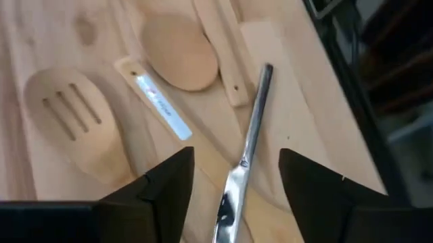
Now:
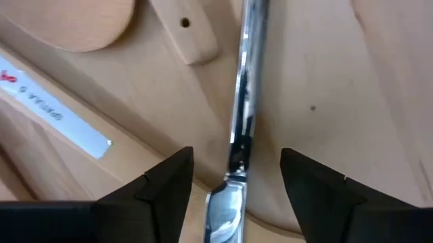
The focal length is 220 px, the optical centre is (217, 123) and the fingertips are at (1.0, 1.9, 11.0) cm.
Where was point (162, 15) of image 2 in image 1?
[227, 83]
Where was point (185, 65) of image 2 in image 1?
[232, 107]
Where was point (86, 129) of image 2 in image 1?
[181, 123]
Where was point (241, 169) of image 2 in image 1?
[246, 160]
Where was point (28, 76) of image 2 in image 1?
[161, 92]
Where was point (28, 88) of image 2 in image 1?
[159, 97]
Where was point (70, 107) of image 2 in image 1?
[176, 111]
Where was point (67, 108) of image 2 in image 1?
[175, 111]
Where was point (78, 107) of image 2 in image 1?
[180, 112]
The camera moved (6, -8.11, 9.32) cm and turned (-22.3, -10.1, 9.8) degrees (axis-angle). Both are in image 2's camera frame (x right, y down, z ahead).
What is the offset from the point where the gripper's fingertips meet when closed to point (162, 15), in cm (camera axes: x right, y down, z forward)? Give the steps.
Match in image 1: (227, 83)
Lens distortion: small
Corrected for the turn = (227, 83) rotated by (22.3, 10.1, -9.8) degrees = (255, -25)
Disparity in x = 255 - 162 = 93 px
Pixels from centre = 255 - 217 = 38 px
Depth = (focal length · move right - pixels from centre · move ahead) / disparity = (220 · 6 - 38 · 9.32) / 93 = (1320 - 354.16) / 93 = 965.84 / 93 = 10.4 cm
Right of the camera = (x - centre x) · depth / focal length = (162 - 217) · 10.4 / 220 = -2.6 cm
Down from the camera = (y - centre y) · depth / focal length = (15 - 123) · 10.4 / 220 = -5.1 cm
Offset = (right, down, depth) - fingertips = (-2.6, -5.1, 10.4) - (1.0, 1.9, 11.0) = (-3.6, -7.0, -0.6) cm
Would closing now pinch that exact spot? no
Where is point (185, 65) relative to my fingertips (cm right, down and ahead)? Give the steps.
Match in image 1: (232, 107)
Lens distortion: small
Corrected for the turn = (232, 107) rotated by (22.3, 10.1, -9.8) degrees = (265, 5)
Disparity in x = 265 - 185 = 80 px
Pixels from centre = 265 - 217 = 48 px
Depth = (focal length · move right - pixels from centre · move ahead) / disparity = (220 · 6 - 48 · 9.32) / 80 = (1320 - 447.36) / 80 = 872.64 / 80 = 10.9 cm
Right of the camera = (x - centre x) · depth / focal length = (185 - 217) · 10.9 / 220 = -1.6 cm
Down from the camera = (y - centre y) · depth / focal length = (65 - 123) · 10.9 / 220 = -2.9 cm
Offset = (right, down, depth) - fingertips = (-1.6, -2.9, 10.9) - (1.0, 1.9, 11.0) = (-2.6, -4.8, -0.1) cm
Would closing now pinch that exact spot? no
